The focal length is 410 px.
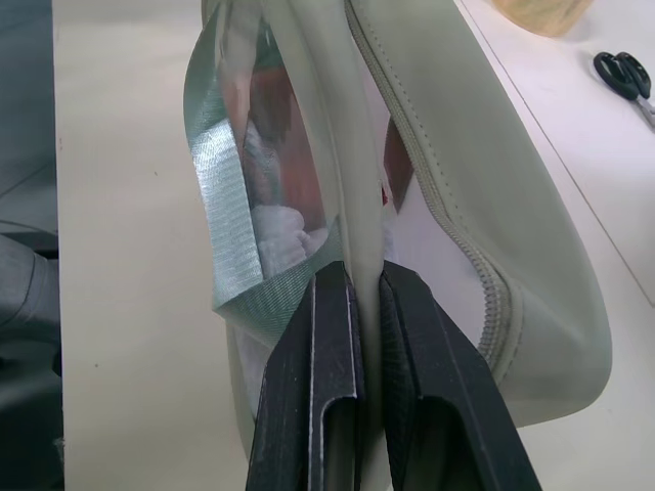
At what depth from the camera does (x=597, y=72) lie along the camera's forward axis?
17.32 inches

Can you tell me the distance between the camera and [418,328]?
6.7 cm

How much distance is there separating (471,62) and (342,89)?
55mm

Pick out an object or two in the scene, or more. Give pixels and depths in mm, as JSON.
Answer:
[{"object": "green pouch", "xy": [450, 195], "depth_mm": 108}]

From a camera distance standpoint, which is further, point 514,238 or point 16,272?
point 16,272

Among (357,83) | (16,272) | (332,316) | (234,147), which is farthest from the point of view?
(16,272)

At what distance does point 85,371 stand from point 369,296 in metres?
0.19

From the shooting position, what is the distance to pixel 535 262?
0.10 metres

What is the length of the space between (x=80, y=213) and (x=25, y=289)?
0.23 metres

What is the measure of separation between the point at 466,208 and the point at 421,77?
4.3 centimetres

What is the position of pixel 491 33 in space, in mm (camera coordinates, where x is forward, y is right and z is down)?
(435, 183, -230)

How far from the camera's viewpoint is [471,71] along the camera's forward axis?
12.5cm

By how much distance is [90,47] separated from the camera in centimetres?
30.6

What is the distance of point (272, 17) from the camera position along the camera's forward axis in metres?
0.12

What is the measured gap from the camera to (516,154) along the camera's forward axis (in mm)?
118

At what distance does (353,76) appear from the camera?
10.0cm

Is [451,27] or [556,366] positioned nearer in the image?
[556,366]

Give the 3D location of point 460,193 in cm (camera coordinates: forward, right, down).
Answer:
(10.8, 3.7, -1.4)
